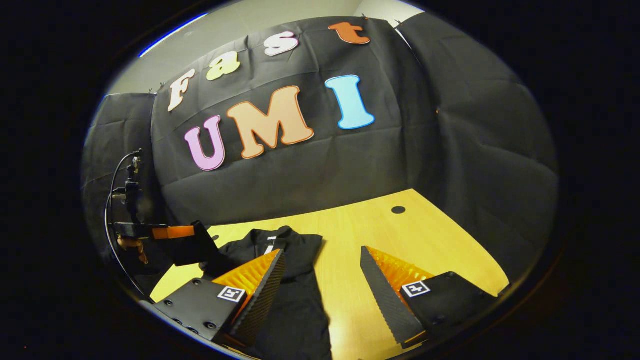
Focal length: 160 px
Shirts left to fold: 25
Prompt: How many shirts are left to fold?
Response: 25 shirts

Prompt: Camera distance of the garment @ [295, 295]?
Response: 12.9 in

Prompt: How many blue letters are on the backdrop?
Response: One

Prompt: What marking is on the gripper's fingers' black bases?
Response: Each has a small black-and-white square marker.

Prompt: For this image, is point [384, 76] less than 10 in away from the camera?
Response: no

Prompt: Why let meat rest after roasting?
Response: Resting helps the meat hold on to its juices when it is cut.

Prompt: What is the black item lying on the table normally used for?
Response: Wearing on the body

